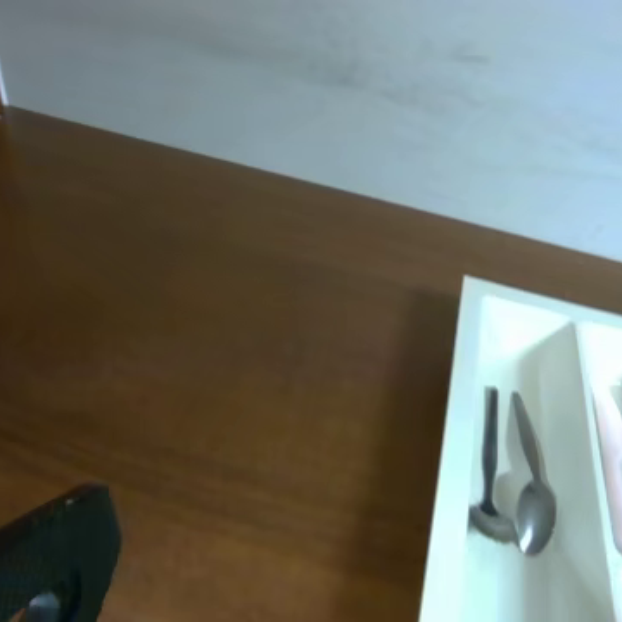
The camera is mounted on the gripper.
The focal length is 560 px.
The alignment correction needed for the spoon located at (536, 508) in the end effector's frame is 9.1 centimeters to the right and 18.4 centimeters down.
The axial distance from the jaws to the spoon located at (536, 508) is 18.2 centimeters.
